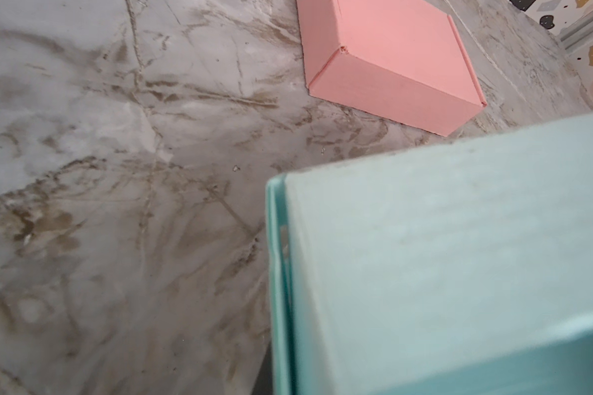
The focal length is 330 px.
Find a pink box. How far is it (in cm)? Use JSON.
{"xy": [388, 65], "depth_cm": 22.5}
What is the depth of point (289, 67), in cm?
23.8
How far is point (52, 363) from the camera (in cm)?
11.6
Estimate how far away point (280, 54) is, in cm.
23.8
